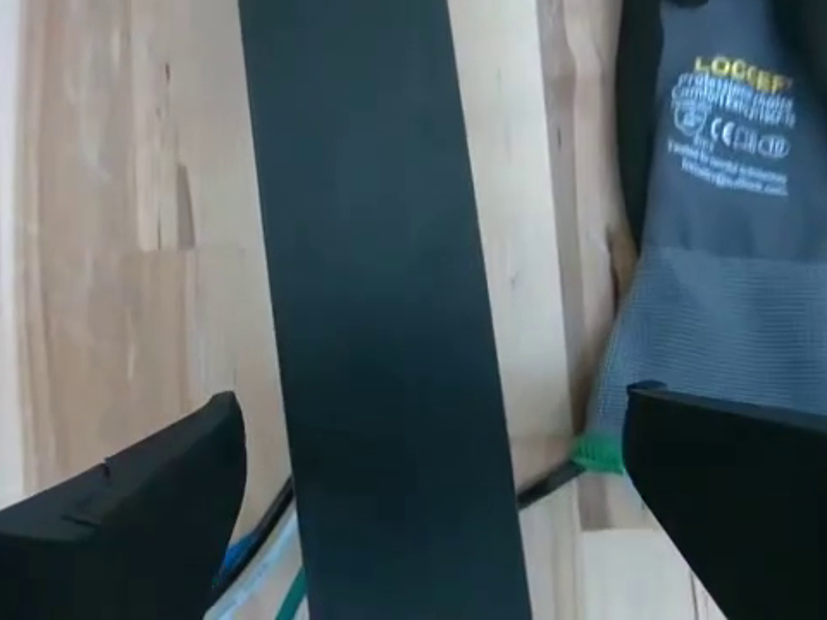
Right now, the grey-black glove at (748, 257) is 4.8in from the gripper tips.
